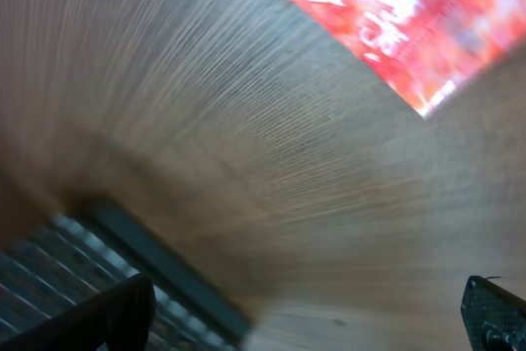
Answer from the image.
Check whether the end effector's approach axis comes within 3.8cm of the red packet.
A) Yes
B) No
B)

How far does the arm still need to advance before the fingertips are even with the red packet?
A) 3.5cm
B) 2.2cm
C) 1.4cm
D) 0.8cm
A)

